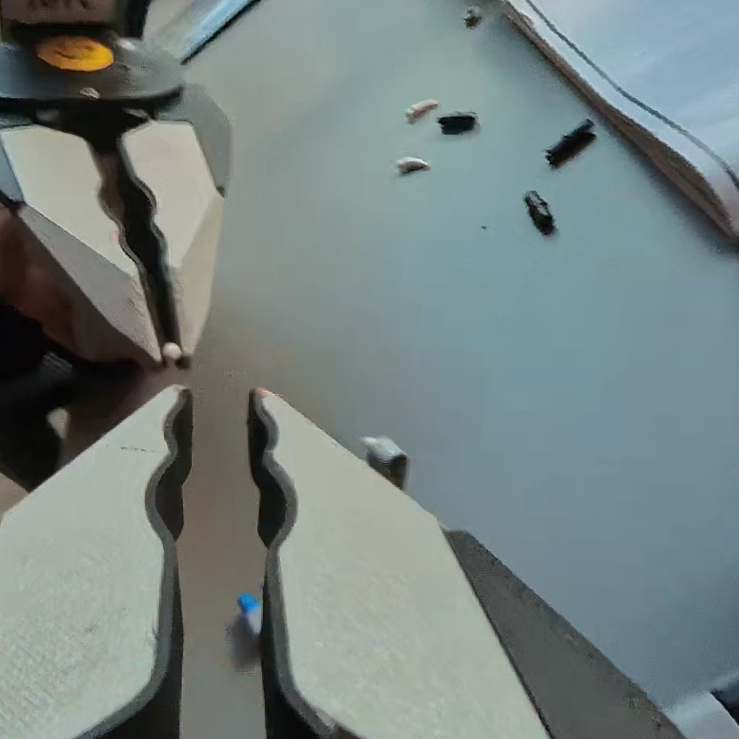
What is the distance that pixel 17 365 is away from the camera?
36.7cm

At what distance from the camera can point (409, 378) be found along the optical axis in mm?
225

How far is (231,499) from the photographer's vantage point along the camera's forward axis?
222 mm

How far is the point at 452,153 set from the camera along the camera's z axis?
298 mm

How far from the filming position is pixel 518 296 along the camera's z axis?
0.23 metres

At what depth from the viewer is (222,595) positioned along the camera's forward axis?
19.6 centimetres

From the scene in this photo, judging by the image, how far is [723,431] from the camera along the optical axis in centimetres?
17.5
